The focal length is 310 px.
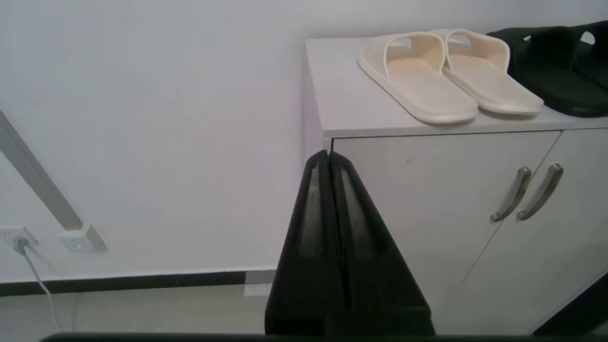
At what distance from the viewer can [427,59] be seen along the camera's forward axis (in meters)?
0.353

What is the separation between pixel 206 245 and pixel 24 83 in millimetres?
479

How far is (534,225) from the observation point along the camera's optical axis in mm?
401

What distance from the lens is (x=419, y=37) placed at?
0.336 m

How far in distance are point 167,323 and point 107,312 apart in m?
0.169

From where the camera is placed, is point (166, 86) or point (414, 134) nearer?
point (414, 134)

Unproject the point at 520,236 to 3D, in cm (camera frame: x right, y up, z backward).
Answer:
(29.7, -8.2, -41.5)

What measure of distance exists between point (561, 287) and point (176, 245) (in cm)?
79.9

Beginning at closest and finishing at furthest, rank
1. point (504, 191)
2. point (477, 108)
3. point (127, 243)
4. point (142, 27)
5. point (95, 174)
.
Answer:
point (477, 108) → point (504, 191) → point (142, 27) → point (95, 174) → point (127, 243)

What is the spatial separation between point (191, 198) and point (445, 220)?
1.655ft

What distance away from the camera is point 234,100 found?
0.532 m

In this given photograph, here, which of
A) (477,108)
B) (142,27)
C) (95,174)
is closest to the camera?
(477,108)

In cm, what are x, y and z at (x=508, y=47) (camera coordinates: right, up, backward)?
(23.4, 14.3, -34.4)

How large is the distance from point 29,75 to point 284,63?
0.396m

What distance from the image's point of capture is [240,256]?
818 mm

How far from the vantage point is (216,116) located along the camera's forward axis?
0.549 metres

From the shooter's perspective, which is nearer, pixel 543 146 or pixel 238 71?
pixel 543 146

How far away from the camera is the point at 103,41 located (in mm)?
456

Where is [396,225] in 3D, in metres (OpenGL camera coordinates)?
(0.114, -0.060, -0.371)

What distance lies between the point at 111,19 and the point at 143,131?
0.608 ft

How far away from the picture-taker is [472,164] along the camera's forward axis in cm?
31.7

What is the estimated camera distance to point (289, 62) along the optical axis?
1.631ft

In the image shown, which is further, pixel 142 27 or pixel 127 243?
pixel 127 243
